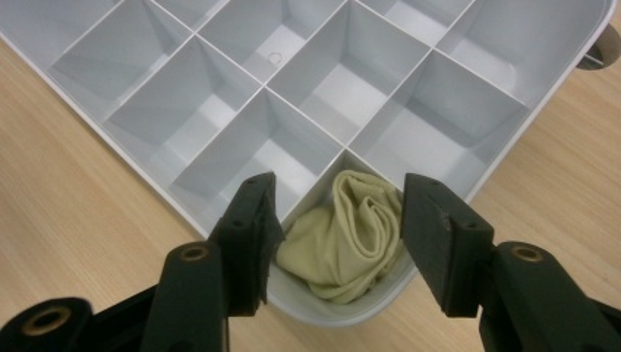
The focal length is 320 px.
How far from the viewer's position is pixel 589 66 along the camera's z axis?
0.23m

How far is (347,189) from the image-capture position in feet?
0.58

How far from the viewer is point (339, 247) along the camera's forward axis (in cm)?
16.7

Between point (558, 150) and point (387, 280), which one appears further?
point (558, 150)

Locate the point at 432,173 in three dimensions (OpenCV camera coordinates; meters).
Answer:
(0.084, -0.001, 0.218)

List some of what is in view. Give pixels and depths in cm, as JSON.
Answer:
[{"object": "tray", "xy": [145, 172], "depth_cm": 15.8}, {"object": "cloth", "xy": [344, 238], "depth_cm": 15.9}]

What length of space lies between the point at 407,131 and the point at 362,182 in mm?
80

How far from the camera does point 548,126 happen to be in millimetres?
223

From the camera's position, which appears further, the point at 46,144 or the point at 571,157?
the point at 46,144

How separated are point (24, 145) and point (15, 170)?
0.070 feet

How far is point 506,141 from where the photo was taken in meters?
0.14

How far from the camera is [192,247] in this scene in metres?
0.07

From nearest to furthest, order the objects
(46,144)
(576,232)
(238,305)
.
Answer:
(238,305) → (576,232) → (46,144)

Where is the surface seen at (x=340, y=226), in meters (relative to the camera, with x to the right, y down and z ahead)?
(0.016, 0.026, 0.164)

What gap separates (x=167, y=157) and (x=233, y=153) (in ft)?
0.20

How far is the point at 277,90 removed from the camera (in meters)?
0.20

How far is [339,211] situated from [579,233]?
0.16m

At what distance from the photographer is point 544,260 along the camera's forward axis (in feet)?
0.21
